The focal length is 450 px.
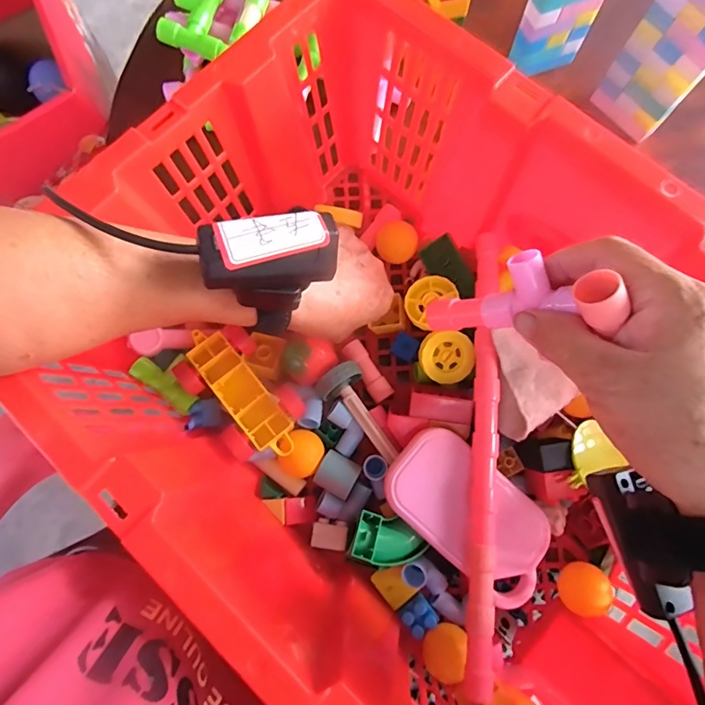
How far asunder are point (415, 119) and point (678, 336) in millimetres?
264

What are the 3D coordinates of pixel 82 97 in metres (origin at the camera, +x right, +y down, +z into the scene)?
(-0.258, -0.244, 0.433)

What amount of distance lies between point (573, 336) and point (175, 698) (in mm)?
246

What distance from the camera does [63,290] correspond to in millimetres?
221

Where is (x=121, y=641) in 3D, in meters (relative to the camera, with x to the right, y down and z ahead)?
(-0.112, 0.140, 0.220)

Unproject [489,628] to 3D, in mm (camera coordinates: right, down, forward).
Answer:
(91, 183, 301)

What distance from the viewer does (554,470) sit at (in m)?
0.33

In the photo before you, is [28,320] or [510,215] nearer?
[28,320]

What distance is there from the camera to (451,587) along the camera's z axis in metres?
0.35

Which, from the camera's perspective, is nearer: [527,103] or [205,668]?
[205,668]

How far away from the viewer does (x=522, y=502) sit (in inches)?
13.23

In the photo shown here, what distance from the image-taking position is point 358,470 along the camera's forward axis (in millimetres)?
356

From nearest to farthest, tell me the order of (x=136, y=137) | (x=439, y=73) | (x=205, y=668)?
(x=205, y=668), (x=136, y=137), (x=439, y=73)

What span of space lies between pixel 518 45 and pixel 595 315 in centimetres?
40.3

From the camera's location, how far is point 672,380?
17.2cm

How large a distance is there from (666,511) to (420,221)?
31.8cm

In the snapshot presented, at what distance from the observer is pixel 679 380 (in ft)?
0.56

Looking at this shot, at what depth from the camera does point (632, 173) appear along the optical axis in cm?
27.4

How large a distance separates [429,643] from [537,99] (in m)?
0.38

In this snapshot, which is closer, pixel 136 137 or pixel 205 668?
pixel 205 668

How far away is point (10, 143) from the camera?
16.77 inches

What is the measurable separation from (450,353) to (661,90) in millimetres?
310

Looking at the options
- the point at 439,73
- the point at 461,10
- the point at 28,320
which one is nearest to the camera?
the point at 28,320
